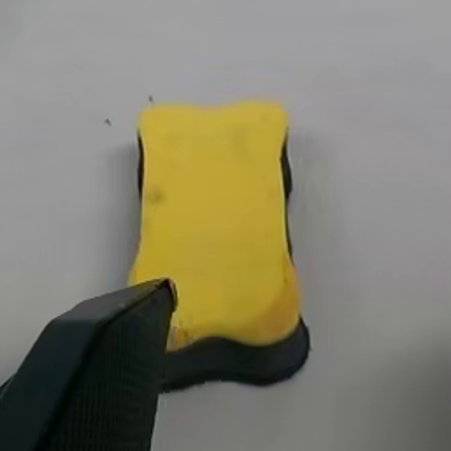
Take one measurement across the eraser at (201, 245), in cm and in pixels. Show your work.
Real size ≈ 2.9 cm
Edges: (138, 251), (288, 237)
Size in pixels = √((288 − 138)² + (251 − 237)²) = 151 px
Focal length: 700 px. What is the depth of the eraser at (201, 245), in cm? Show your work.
Distance = focal length × real size ÷ size in pixels = 700 × 2.9 ÷ 151 = 13.4 cm
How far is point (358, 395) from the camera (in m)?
0.135
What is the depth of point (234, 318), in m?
0.124
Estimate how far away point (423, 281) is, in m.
0.152
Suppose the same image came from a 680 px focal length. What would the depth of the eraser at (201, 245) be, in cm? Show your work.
Distance = focal length × real size ÷ size in pixels = 680 × 2.9 ÷ 151 = 13.1 cm
